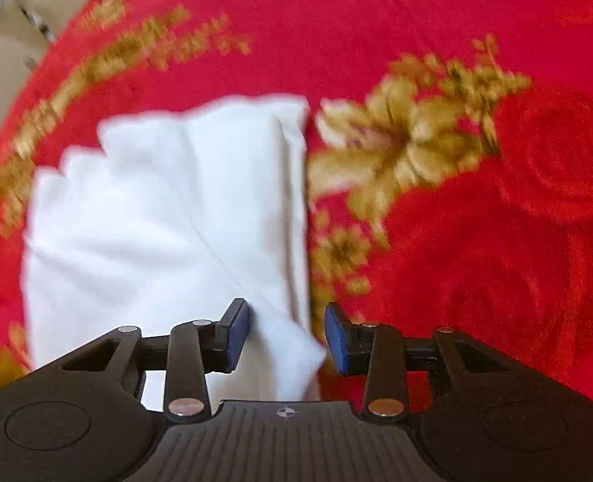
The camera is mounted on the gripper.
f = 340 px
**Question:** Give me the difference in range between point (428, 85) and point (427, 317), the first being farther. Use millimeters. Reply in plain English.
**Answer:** Roughly 67 millimetres farther from the camera.

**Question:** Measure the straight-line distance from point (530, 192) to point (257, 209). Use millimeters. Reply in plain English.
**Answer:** Looks like 177 millimetres.

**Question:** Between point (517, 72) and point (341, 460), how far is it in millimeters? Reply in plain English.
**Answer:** About 317 millimetres.

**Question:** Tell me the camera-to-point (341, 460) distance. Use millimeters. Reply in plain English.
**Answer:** Close to 46 millimetres.

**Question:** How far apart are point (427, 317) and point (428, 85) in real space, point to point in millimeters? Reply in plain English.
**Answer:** 187 millimetres

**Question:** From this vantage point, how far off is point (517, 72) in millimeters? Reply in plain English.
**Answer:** 226 millimetres.

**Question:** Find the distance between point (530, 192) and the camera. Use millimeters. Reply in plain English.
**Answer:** It's about 186 millimetres away.

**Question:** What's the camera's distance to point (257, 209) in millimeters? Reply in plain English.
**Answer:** It's 177 millimetres away.

